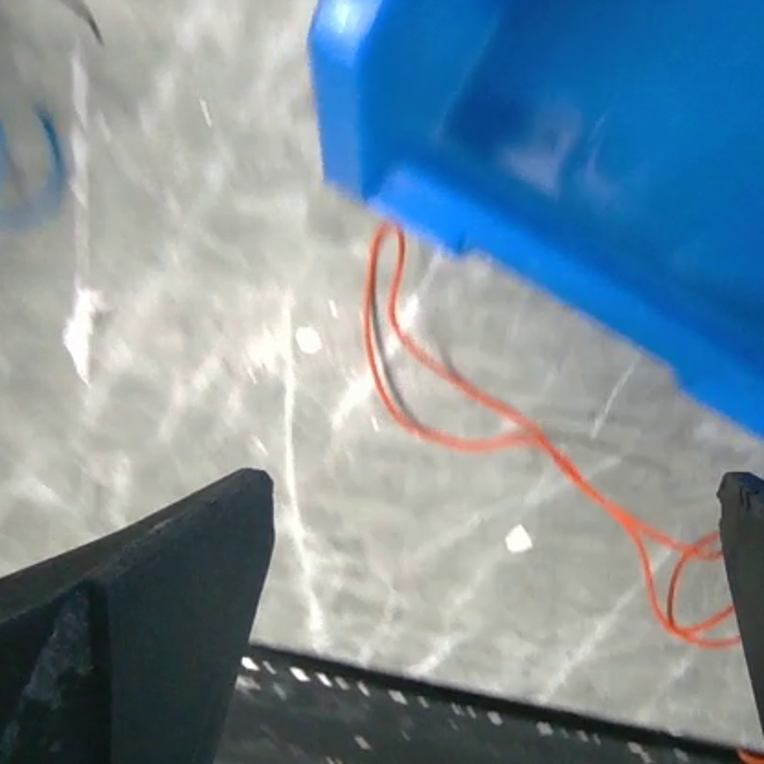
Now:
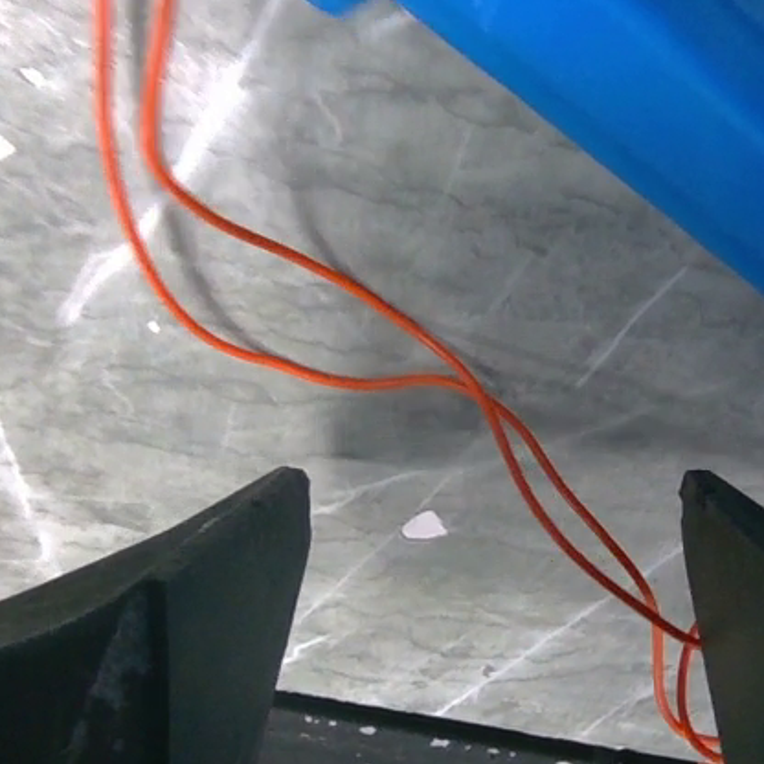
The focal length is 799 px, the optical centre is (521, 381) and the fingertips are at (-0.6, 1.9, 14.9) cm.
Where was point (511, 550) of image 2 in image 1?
[572, 553]
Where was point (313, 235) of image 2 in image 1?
[450, 368]
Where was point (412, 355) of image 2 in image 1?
[502, 426]
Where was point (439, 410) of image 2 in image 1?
[519, 459]
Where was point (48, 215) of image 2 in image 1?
[333, 373]
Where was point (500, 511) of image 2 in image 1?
[562, 525]
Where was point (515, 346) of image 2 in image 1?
[555, 416]
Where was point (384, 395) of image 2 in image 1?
[489, 452]
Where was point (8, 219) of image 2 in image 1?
[315, 377]
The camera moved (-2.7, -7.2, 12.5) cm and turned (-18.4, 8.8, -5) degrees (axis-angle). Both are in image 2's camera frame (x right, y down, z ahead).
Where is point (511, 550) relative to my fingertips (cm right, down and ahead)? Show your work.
Match in image 1: (572, 553)
Lens distortion: small
With the camera's turn undone = (572, 553) rotated by (18.4, -8.8, 5) degrees = (444, 292)
Disparity in y = 292 - 550 = -258 px
Pixels from centre = 292 - 381 = -89 px
Depth = (focal length · move down - pixels from centre · move ahead) / disparity = (799 · (-7.2) - (-89) · 12.5) / (-258) = (-5752.8 - (-1112.5)) / (-258) = -4640.3 / (-258) = 18.0 cm
Right of the camera = (x - centre x) · depth / focal length = (511 - 521) · 18.0 / 799 = -0.2 cm
Down from the camera = (y - centre y) · depth / focal length = (550 - 381) · 18.0 / 799 = 3.8 cm
From the fingertips = (right, down, depth) - fingertips = (-0.2, 3.8, 18.0) - (-0.6, 1.9, 14.9) = (0.4, 1.9, 3.1) cm
Would the fingertips close on that exact spot? no
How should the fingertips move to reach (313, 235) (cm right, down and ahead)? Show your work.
Match in image 1: (450, 368)
Lens distortion: small
With the camera's turn undone = (450, 368) rotated by (18.4, -8.8, 5) degrees = (328, 84)
Disparity in y = 84 - 235 = -151 px
Pixels from centre = 84 - 381 = -297 px
Depth = (focal length · move down - pixels from centre · move ahead) / disparity = (799 · (-7.2) - (-297) · 12.5) / (-151) = (-5752.8 - (-3712.5)) / (-151) = -2040.3 / (-151) = 13.5 cm
Right of the camera = (x - centre x) · depth / focal length = (313 - 521) · 13.5 / 799 = -3.5 cm
Down from the camera = (y - centre y) · depth / focal length = (235 - 381) · 13.5 / 799 = -2.5 cm
From the fingertips = (right, down, depth) - fingertips = (-3.5, -2.5, 13.5) - (-0.6, 1.9, 14.9) = (-2.9, -4.4, -1.4) cm
Would the fingertips close on that exact spot? no
